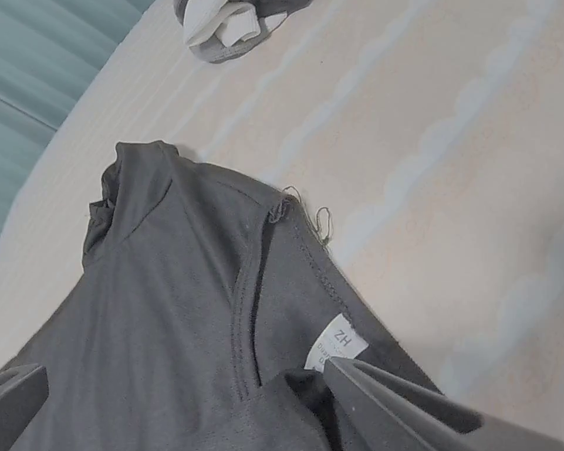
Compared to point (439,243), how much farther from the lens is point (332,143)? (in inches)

2.1

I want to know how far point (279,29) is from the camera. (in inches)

10.8

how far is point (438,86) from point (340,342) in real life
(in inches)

5.5

